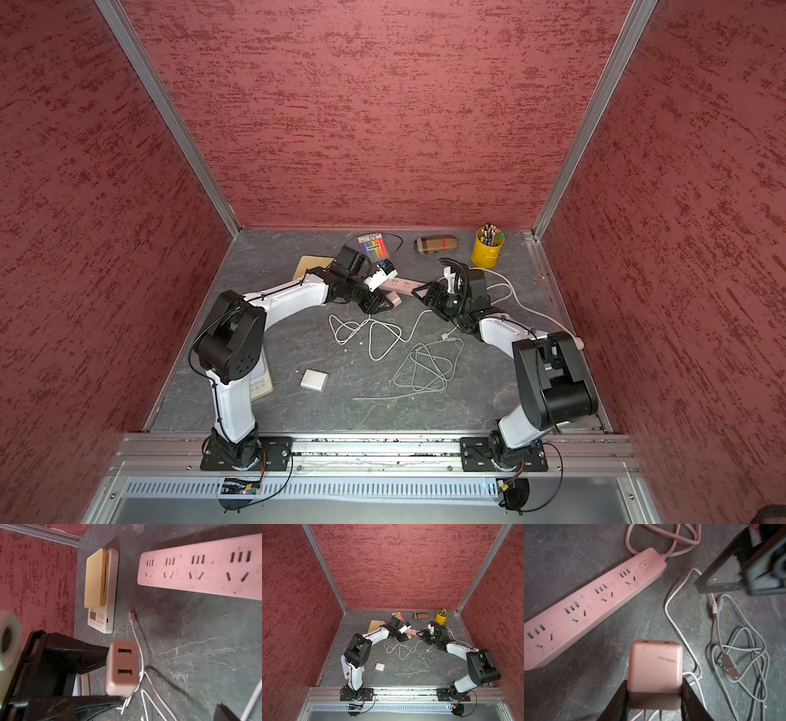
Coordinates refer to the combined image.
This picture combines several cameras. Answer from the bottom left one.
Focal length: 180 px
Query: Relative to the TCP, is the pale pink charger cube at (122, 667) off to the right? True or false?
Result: False.
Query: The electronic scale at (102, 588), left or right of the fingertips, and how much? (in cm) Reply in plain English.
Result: Measured sideways from the fingers, the position of the electronic scale at (102, 588) is 9.1 cm left.
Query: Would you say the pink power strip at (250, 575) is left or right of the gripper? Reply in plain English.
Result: To reach the pink power strip at (250, 575), the hand has to go right.
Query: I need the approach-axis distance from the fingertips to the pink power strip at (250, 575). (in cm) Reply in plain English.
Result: The approach depth from the fingertips to the pink power strip at (250, 575) is about 7.0 cm.
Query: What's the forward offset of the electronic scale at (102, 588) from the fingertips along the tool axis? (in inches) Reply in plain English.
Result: The electronic scale at (102, 588) lies ahead of the gripper tips, along the gripper axis, by 12.2 in.
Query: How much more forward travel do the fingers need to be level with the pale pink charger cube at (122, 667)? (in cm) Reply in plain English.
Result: The axial distance from the jaws to the pale pink charger cube at (122, 667) is 5.7 cm.
